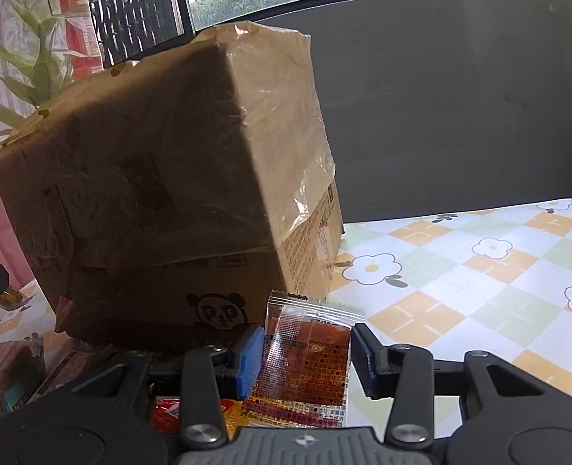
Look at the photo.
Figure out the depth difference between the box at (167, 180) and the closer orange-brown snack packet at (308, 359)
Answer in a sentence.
Behind the orange-brown snack packet at (308, 359), at a greater camera distance, sits the box at (167, 180), by 7.0 cm.

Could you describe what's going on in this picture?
A black gripper is reaching toward a small brown packet with clear edges, next to a large cardboard box on a patterned tablecloth. More packets lie to the left, and a plain dark grey surface stands behind the table.

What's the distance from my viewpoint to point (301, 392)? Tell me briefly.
The range from the camera to point (301, 392) is 12.0 cm.

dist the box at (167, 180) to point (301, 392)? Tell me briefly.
Straight-line distance, the box at (167, 180) to point (301, 392): 14.0 cm.

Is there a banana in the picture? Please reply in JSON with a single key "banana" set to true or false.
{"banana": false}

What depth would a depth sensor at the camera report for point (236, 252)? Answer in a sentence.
The estimated depth of point (236, 252) from the camera is 20.7 cm.

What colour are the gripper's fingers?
Mostly black

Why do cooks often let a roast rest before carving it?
Resting helps the meat hold on to its juices when it is sliced.

